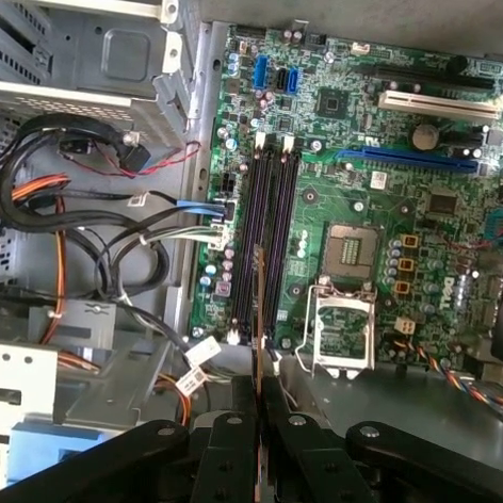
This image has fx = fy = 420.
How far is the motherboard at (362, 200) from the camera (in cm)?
31.8
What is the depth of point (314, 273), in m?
0.33
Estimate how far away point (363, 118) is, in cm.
31.9
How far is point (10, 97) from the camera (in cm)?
21.5
